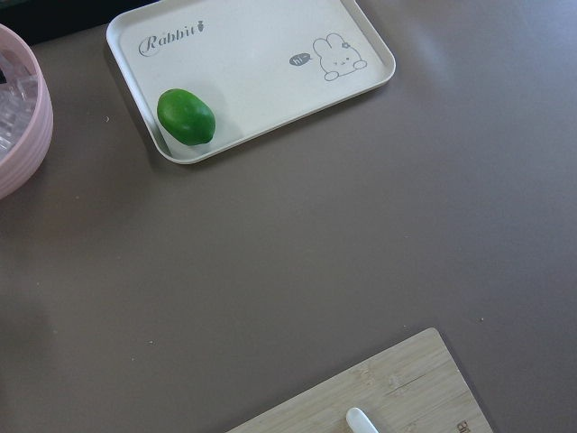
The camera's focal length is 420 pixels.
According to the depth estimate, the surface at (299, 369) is 387 mm from the camera.
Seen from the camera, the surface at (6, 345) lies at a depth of 378 mm.
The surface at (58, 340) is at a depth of 382 mm.
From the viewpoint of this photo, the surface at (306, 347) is 394 mm away.
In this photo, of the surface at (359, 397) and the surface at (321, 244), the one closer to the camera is the surface at (359, 397).
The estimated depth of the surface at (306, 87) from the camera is 471 mm.
